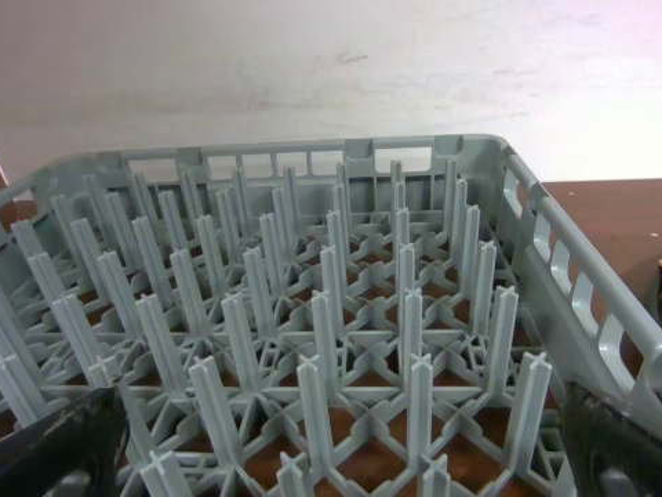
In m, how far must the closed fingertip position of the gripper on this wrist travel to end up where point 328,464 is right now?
0.172

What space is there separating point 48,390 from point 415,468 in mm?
246

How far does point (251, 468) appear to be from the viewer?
0.262 m

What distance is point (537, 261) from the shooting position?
0.334 m

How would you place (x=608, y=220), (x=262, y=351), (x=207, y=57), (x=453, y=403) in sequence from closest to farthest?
(x=453, y=403)
(x=262, y=351)
(x=608, y=220)
(x=207, y=57)

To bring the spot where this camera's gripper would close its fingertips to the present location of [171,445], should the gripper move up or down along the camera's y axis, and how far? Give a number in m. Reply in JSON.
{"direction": "down", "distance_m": 0.084}

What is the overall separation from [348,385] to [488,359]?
0.094m

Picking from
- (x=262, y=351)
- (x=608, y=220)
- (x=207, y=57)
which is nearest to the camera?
(x=262, y=351)

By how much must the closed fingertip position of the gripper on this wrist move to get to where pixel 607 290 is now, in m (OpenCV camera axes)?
(0.146, -0.011, 0.139)

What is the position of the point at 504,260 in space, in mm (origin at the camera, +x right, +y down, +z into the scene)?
(162, 11, 413)

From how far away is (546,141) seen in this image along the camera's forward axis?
1.866 ft

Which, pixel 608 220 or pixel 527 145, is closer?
pixel 608 220

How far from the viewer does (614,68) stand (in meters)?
0.517

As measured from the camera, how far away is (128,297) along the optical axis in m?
0.340

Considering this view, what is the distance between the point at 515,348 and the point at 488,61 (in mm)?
371

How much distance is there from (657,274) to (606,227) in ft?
0.395

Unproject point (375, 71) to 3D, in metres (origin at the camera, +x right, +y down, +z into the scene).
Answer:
(0.056, -0.218, 0.547)

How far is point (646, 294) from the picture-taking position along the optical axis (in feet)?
1.223

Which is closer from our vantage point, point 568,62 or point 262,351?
point 262,351

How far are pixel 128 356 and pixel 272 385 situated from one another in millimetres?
112

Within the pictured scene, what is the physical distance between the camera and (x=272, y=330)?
0.344 meters

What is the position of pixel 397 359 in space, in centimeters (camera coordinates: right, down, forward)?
(4.9, 8.0, 32.2)

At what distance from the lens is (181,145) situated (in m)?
0.618

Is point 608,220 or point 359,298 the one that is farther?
point 608,220

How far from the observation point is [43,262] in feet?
1.108

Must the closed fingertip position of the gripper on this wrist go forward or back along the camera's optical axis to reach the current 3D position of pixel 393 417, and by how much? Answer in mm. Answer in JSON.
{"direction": "forward", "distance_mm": 190}

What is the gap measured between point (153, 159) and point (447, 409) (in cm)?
41.2
